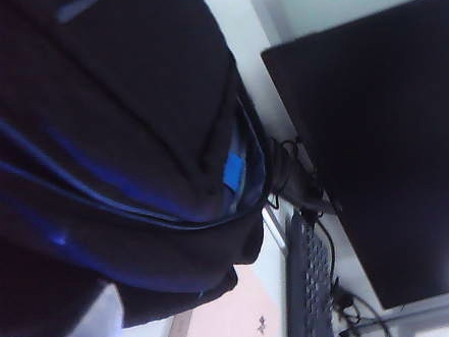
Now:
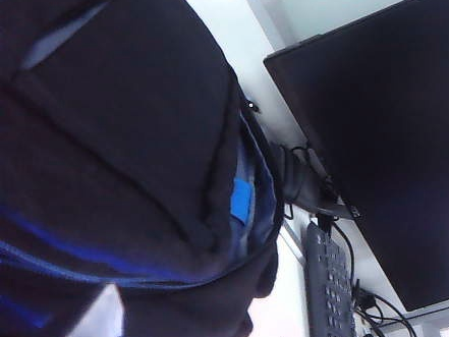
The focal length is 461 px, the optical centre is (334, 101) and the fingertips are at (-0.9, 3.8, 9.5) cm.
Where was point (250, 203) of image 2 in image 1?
[241, 175]
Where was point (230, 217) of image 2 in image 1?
[223, 183]
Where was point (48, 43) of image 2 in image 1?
[74, 6]
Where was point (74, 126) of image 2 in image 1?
[99, 71]
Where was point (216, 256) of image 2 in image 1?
[213, 197]
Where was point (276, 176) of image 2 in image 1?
[267, 153]
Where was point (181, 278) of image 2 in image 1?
[181, 212]
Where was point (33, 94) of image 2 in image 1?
[66, 41]
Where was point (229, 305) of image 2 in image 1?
[218, 254]
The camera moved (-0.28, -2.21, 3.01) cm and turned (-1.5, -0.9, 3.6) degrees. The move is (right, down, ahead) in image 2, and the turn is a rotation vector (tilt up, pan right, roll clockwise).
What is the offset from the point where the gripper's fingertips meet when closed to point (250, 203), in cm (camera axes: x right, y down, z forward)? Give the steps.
Same point in image 1: (241, 175)
Lens distortion: small
Without the rotation = (241, 175) rotated by (1.5, 0.9, -3.6) degrees = (253, 168)
Disparity in y = 168 - 203 = -35 px
Pixels from centre = 168 - 101 = 67 px
Depth = (focal length * move down - pixels from centre * move ahead) / disparity = (461 * (-2.21) - 67 * 3.01) / (-35) = (-1018.81 - 201.67) / (-35) = -1220.48 / (-35) = 34.9 cm
Right of the camera = (x - centre x) * depth / focal length = (250 - 334) * 34.9 / 461 = -6.4 cm
Down from the camera = (y - centre y) * depth / focal length = (203 - 101) * 34.9 / 461 = 7.7 cm
Offset = (right, down, depth) - fingertips = (-6.4, 7.7, 34.9) - (-0.9, 3.8, 9.5) = (-5.5, 3.9, 25.4) cm
If I closed now, would that point be between the fingertips? no
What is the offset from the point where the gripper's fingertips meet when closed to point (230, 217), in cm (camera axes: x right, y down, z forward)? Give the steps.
Same point in image 1: (223, 183)
Lens distortion: small
Without the rotation = (223, 183) rotated by (1.5, 0.9, -3.6) degrees = (236, 177)
Disparity in y = 177 - 217 = -40 px
Pixels from centre = 177 - 101 = 76 px
Depth = (focal length * move down - pixels from centre * move ahead) / disparity = (461 * (-2.21) - 76 * 3.01) / (-40) = (-1018.81 - 228.76) / (-40) = -1247.57 / (-40) = 31.2 cm
Right of the camera = (x - centre x) * depth / focal length = (230 - 334) * 31.2 / 461 = -7.0 cm
Down from the camera = (y - centre y) * depth / focal length = (217 - 101) * 31.2 / 461 = 7.9 cm
Offset = (right, down, depth) - fingertips = (-7.0, 7.9, 31.2) - (-0.9, 3.8, 9.5) = (-6.1, 4.1, 21.7) cm
If I closed now, would that point be between the fingertips? no
